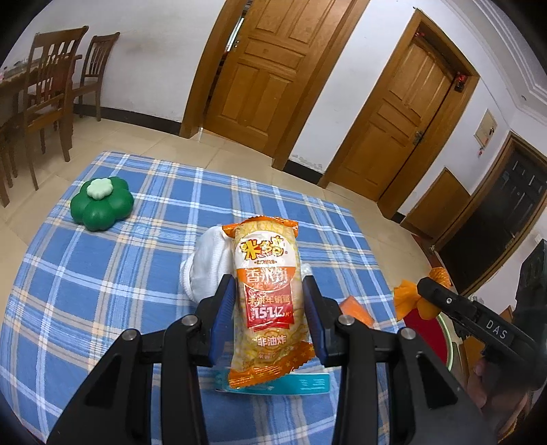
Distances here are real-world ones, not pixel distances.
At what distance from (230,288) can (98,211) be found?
8.26 inches

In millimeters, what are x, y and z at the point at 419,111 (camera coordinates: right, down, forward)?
(1530, -1177, 1513)

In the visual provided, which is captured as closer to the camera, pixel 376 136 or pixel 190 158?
pixel 190 158

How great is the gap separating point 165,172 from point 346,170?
6.604ft

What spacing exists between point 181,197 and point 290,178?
1.559 meters

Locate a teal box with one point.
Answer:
(313, 382)

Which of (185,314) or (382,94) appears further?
(382,94)

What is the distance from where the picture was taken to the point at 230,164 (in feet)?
5.203

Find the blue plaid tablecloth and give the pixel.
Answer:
[68,274]

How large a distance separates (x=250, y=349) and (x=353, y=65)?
1.798 m

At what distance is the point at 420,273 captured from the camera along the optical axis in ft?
5.183

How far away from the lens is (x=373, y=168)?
2006 millimetres

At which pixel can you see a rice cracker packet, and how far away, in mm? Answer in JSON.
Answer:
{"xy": [266, 301], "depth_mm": 104}

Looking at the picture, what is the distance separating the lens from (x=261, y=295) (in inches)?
4.13

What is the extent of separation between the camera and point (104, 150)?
3.694 feet

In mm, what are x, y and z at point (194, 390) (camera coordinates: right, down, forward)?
(-23, 48, 45)

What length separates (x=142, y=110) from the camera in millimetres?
1443

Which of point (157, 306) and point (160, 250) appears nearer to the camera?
point (157, 306)

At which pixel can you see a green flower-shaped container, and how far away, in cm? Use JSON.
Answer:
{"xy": [102, 204], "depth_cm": 19.6}

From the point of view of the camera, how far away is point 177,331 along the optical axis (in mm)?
66

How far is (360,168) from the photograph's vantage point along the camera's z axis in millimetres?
2013
